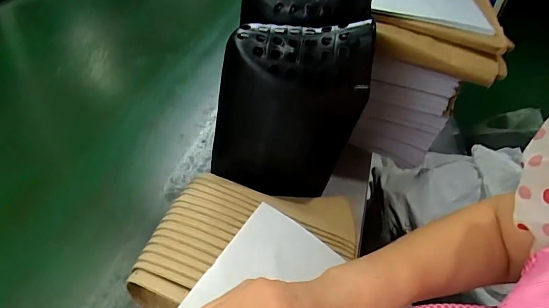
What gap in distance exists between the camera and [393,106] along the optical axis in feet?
2.10

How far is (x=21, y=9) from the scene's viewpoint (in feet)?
3.85

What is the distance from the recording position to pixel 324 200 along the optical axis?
1.688 ft

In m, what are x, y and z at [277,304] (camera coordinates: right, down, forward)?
(0.002, 0.092, 0.239)

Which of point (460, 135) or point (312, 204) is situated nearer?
point (312, 204)

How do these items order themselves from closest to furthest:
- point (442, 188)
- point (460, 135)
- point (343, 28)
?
point (343, 28) → point (442, 188) → point (460, 135)

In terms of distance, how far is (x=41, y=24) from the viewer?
1.21 metres

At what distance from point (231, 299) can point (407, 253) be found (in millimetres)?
158

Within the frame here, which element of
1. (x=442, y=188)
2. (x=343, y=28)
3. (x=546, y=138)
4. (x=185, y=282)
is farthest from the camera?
(x=442, y=188)

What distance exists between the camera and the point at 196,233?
0.41 m

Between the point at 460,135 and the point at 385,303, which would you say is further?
the point at 460,135

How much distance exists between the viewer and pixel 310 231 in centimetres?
44.1

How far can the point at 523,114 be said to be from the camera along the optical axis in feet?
4.36

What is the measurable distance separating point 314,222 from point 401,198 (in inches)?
17.47

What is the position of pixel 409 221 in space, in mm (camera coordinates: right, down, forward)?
(271, 135, 792)

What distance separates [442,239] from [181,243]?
24.8cm

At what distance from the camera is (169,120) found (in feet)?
2.40

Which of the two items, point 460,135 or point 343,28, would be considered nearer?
point 343,28

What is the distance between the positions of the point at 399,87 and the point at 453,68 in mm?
85

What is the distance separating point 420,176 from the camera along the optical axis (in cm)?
85.5

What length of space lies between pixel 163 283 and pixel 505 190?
2.485ft

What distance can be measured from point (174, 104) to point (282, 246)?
462mm

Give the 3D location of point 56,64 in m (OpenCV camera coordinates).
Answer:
(-0.696, -0.286, 1.256)
